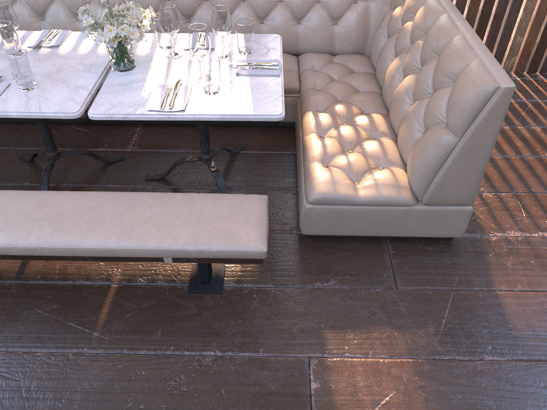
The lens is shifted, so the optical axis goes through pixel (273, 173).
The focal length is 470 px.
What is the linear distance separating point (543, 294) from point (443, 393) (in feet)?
2.32

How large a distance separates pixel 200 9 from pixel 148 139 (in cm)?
91

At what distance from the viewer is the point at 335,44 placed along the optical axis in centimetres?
313

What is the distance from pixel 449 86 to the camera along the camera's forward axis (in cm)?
200

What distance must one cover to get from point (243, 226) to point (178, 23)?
1.01 meters

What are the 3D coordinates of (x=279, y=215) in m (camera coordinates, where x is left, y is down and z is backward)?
(-0.03, 0.22, -2.40)

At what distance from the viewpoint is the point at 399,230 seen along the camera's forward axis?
2195mm

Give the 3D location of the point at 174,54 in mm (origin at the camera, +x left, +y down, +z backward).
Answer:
(473, -569, -2269)

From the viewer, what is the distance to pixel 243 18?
2257 mm

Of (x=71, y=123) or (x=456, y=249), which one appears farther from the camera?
(x=71, y=123)

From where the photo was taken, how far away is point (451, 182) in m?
2.01

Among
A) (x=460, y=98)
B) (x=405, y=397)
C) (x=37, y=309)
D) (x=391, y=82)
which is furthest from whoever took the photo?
(x=391, y=82)

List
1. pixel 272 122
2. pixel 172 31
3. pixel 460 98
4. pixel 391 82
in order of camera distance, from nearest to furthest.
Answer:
1. pixel 460 98
2. pixel 172 31
3. pixel 391 82
4. pixel 272 122

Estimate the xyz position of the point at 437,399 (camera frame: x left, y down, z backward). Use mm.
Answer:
(-589, 813, -1696)

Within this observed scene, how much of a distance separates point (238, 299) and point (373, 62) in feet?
5.82

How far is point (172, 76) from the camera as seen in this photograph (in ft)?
6.99

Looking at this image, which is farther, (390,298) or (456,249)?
(456,249)

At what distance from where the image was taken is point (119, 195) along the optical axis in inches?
75.9

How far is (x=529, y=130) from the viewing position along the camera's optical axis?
3013 millimetres

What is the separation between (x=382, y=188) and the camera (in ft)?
6.93

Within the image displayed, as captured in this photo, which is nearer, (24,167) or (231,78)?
(231,78)

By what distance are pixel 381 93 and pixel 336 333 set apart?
4.98 feet

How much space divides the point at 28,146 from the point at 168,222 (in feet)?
4.99
